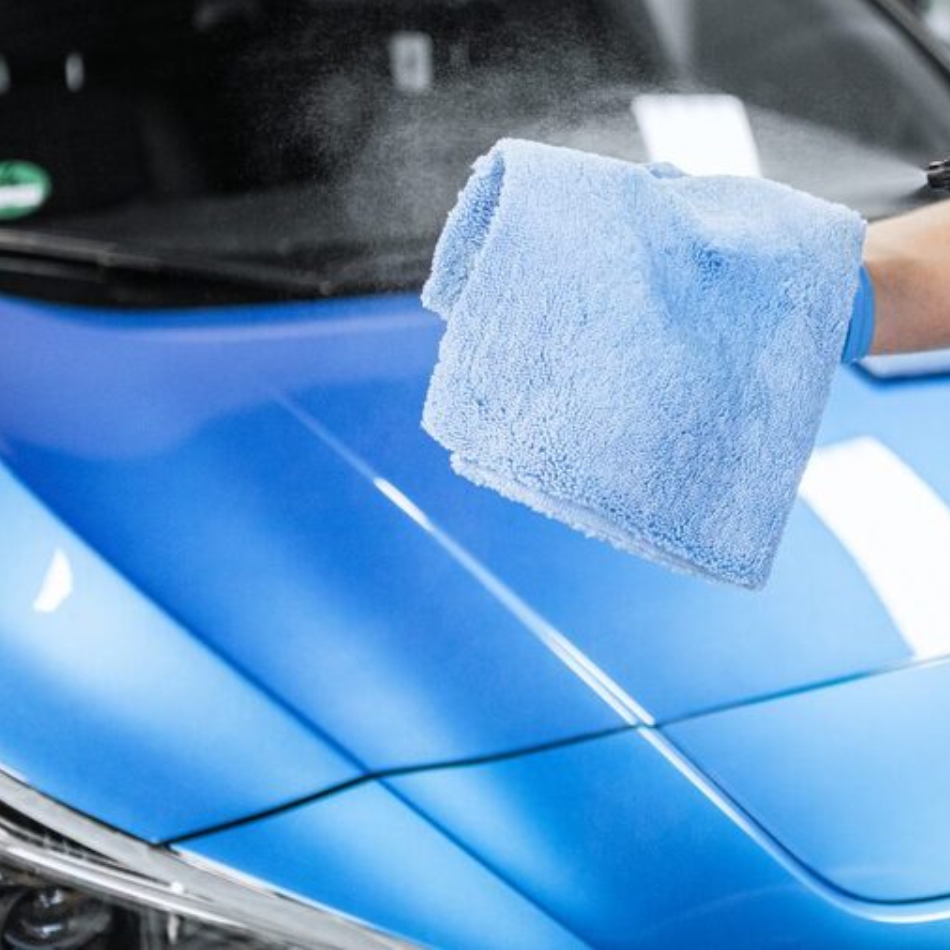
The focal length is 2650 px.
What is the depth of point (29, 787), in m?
1.167
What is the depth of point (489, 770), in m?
1.224
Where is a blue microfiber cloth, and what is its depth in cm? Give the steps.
Position in the image: (641, 348)
Endpoints: (453, 213), (802, 464)
Apparent span = √((802 − 453)² + (464 − 213)²) = 430 px
True span ≈ 17.9 cm
Distance from the camera = focal length × true span / apparent span = 2650 × 17.9 / 430 = 110.3 cm
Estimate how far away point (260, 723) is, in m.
1.214
